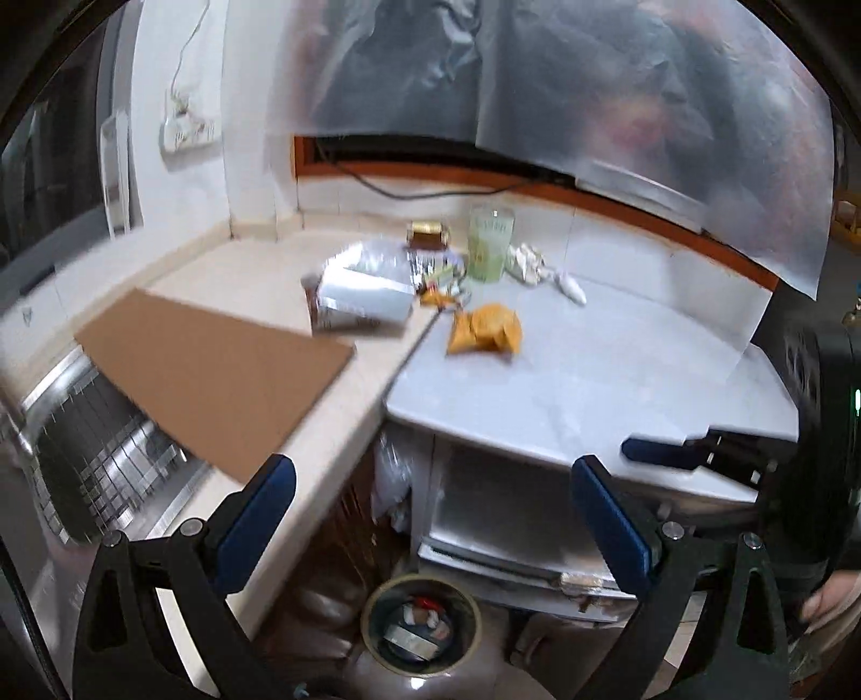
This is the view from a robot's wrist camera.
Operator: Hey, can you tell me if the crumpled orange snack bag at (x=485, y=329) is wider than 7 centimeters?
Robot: no
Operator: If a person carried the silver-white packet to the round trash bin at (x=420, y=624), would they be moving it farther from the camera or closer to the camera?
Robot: farther
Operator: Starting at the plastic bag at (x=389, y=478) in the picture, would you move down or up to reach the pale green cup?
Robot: up
